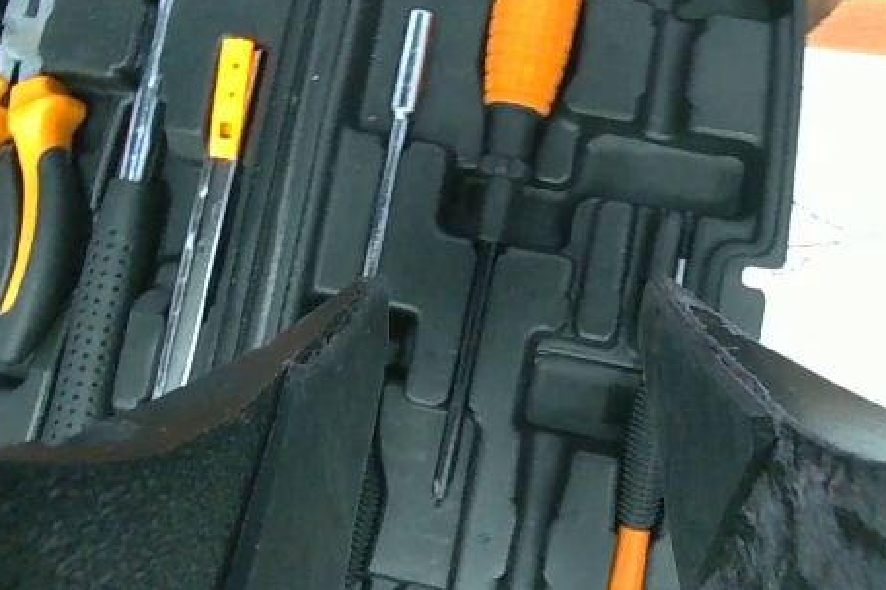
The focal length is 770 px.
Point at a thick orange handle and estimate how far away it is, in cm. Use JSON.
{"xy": [536, 8], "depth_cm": 23.3}
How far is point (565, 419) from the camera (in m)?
0.232
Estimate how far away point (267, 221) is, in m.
0.233
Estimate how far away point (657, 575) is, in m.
0.220
